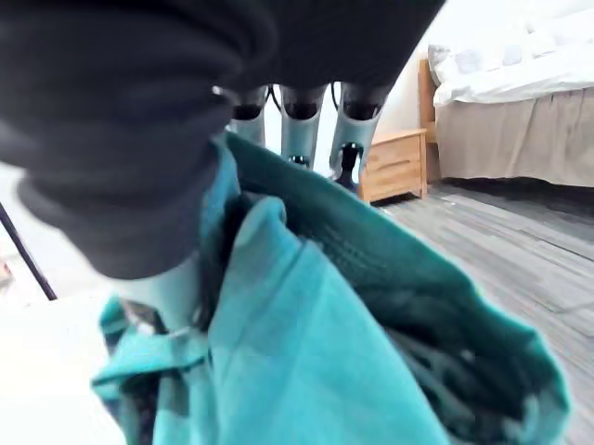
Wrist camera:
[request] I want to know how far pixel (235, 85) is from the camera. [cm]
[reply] 10.4 cm
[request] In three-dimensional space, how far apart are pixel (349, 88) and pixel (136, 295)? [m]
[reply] 0.118 m
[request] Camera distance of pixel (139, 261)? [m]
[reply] 0.077 m
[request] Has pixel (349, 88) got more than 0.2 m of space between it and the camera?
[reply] nope
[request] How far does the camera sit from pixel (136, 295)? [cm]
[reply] 8.6 cm
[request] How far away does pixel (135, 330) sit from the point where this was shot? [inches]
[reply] 4.1 in
